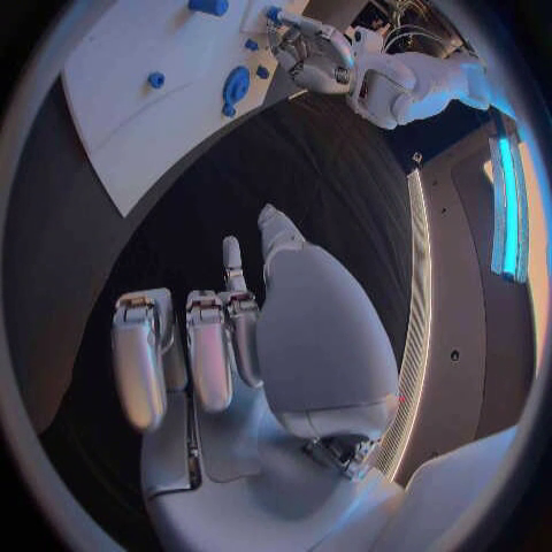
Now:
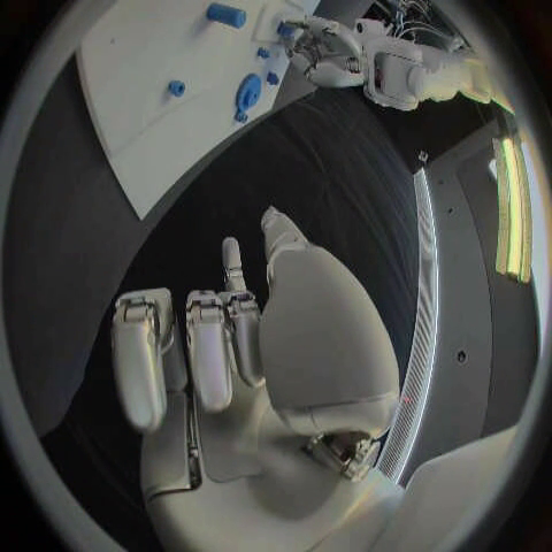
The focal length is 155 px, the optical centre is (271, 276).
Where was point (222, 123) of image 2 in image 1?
[209, 117]
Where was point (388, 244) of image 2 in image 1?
[381, 244]
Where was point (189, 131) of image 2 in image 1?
[172, 125]
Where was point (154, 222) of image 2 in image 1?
[138, 219]
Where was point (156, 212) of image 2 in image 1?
[140, 209]
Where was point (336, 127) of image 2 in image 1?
[330, 126]
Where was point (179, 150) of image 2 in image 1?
[163, 144]
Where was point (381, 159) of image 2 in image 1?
[375, 159]
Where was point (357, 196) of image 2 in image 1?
[350, 195]
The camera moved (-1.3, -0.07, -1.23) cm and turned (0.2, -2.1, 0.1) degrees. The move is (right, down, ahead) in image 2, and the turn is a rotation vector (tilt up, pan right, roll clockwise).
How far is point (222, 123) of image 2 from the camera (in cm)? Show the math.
Match in image 1: (209, 117)
Lens distortion: too large to triangulate
Estimated depth ≈ 21.9 cm
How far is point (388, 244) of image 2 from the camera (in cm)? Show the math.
Match in image 1: (381, 244)
Lens distortion: too large to triangulate
Estimated depth ≈ 93.3 cm
